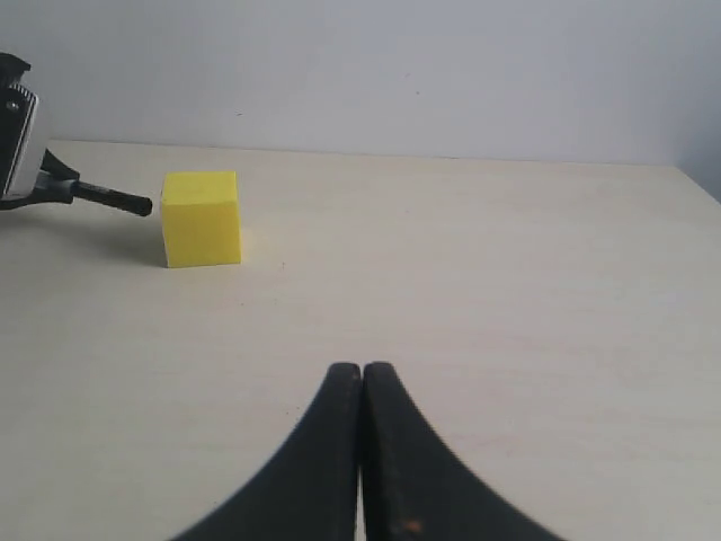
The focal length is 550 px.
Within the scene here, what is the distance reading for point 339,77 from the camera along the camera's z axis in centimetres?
62.5

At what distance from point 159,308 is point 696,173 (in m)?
0.644

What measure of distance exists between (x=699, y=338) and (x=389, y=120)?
38.9cm

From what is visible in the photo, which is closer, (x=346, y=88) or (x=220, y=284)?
(x=220, y=284)

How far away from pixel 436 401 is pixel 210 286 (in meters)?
0.196

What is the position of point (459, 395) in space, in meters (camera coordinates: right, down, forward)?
(0.062, 0.091, 0.344)

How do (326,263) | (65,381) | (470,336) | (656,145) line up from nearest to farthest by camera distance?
(65,381)
(470,336)
(326,263)
(656,145)

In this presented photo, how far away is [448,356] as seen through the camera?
14.67 inches

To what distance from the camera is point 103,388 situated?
337 mm

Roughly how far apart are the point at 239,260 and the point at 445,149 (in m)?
0.320

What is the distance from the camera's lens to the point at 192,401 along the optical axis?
33.1 centimetres

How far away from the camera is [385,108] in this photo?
2.110 feet

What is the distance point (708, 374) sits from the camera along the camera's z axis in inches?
14.43

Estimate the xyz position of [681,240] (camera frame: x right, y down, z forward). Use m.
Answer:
(0.298, -0.007, 0.519)

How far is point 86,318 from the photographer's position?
392 mm

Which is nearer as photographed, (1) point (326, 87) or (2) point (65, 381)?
(2) point (65, 381)

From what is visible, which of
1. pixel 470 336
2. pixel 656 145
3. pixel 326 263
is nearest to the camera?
pixel 470 336

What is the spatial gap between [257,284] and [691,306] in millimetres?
335

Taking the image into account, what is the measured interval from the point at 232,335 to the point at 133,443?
0.318 feet

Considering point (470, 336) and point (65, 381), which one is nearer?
point (65, 381)

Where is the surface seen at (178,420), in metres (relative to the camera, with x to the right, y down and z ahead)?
(-0.103, 0.098, 0.318)

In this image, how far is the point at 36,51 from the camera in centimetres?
61.9

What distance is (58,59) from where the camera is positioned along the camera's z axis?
0.623m
